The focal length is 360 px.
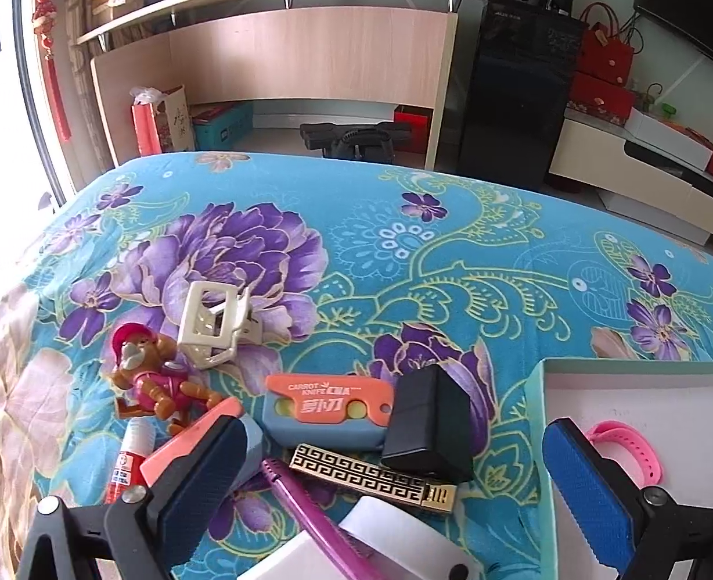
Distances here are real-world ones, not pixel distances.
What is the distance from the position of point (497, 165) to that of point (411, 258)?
3.482 feet

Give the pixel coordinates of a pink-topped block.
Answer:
(189,442)

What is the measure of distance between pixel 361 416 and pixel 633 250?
333 millimetres

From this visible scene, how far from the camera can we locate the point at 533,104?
3.135 feet

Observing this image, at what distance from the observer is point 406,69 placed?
113.3 cm

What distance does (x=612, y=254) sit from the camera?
0.943ft

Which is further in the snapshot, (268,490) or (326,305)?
(326,305)

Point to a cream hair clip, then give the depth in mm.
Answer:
(215,326), 221 mm

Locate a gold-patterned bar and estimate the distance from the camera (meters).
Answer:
[371,477], 0.151 meters

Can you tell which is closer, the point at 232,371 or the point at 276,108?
the point at 232,371

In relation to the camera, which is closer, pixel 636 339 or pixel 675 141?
pixel 636 339

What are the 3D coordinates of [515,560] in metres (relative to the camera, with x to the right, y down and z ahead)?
(0.076, 0.135, 0.127)

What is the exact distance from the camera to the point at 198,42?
45.71 inches

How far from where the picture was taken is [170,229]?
31.2 cm

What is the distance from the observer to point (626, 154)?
0.96 m

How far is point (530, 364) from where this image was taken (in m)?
0.21

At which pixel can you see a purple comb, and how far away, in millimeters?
(322, 532), 121 millimeters

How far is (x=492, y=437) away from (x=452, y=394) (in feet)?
0.15

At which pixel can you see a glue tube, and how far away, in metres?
(125, 465), 0.144 metres

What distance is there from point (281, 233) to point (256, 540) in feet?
0.78

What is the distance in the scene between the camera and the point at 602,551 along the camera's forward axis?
2.07 inches

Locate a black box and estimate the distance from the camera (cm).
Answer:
(431,425), 14.6 cm

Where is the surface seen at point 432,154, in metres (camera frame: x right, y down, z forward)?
(0.203, -0.378, 0.927)
